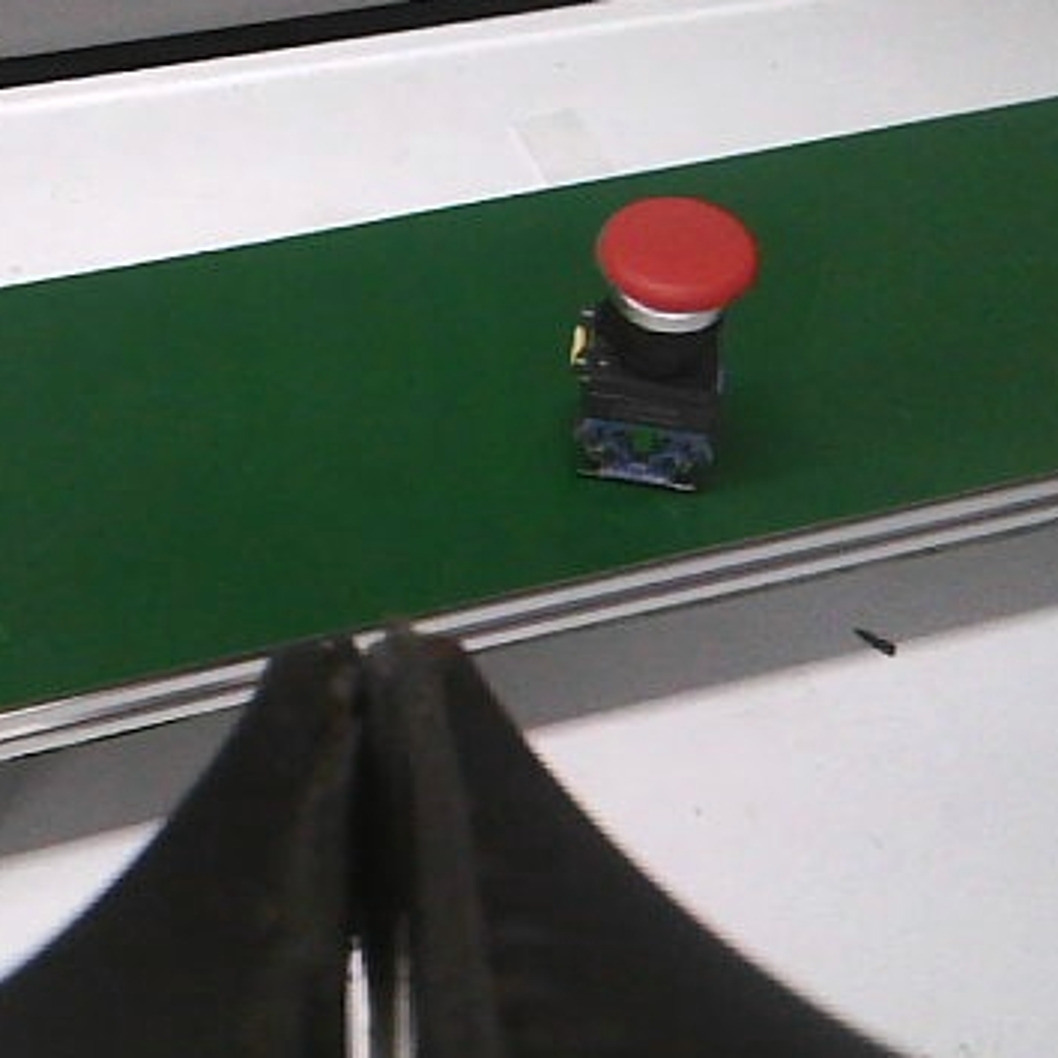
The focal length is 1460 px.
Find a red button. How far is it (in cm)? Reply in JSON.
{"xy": [676, 255], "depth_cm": 35.8}
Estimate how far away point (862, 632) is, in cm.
44.2
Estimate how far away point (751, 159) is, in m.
0.485
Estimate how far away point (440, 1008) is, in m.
0.072
